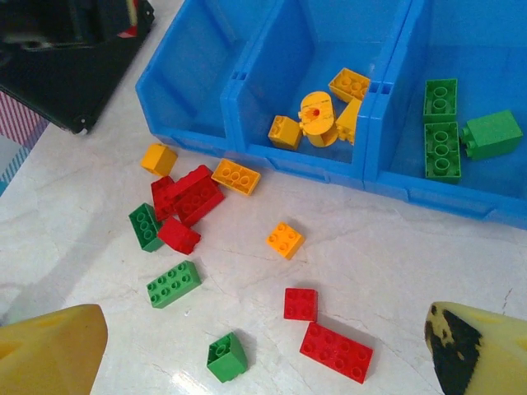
Q: If your eyes travel down the frame, which of the red lego near (344, 355) or the green lego near (492, 135) is the final one they meet?
A: the red lego
Q: If a scanner moves across this frame right to left, which of the red lego near (344, 355) or the green lego near (492, 135) gets scanned earlier?
A: the green lego
Q: Suppose the picture is spun 180°: on which side of the green lego near (492, 135) does the red lego near (344, 355) land, left or right?
A: right
